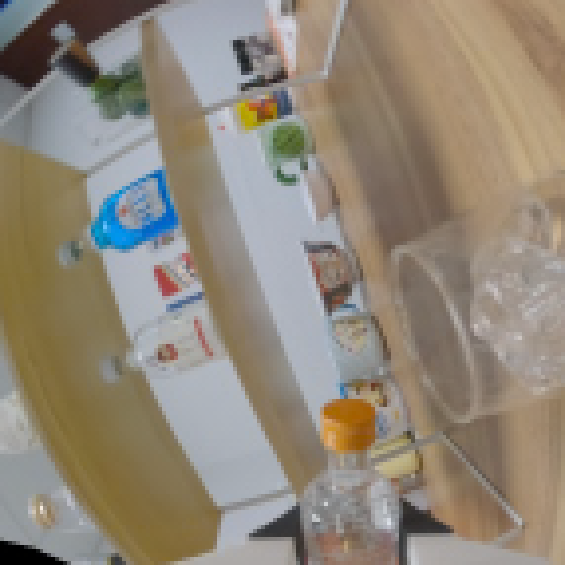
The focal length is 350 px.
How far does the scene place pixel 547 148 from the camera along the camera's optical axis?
101 millimetres

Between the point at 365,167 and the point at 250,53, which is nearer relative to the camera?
the point at 365,167

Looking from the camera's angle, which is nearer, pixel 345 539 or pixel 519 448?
pixel 345 539

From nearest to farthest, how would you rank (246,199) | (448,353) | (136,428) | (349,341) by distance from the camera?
(448,353) → (136,428) → (349,341) → (246,199)

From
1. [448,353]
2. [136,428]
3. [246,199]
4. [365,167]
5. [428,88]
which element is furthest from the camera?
[246,199]

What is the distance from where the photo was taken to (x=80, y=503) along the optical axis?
18.4 cm

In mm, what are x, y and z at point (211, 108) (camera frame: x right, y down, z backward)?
(-91, -208, -367)

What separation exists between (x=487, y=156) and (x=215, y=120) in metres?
2.161

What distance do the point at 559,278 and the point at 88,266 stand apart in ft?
1.305

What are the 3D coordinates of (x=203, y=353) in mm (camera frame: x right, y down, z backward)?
(-47, 40, -196)

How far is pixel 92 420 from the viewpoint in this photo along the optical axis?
25.1cm

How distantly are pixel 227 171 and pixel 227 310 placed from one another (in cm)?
200.3

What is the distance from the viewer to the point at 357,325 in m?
0.590

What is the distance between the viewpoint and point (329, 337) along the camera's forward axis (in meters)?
0.580

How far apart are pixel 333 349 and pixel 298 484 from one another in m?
0.399

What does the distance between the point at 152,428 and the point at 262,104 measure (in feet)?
1.865

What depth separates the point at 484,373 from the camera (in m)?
0.075

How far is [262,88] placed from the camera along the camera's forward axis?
0.358 meters

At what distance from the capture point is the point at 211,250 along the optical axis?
0.592 feet

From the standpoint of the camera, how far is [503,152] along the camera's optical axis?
0.132 m

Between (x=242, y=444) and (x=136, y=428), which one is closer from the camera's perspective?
(x=136, y=428)

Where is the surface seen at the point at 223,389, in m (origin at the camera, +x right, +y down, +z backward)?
(-0.388, 0.655, -2.084)

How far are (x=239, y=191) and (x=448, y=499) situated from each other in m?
1.905
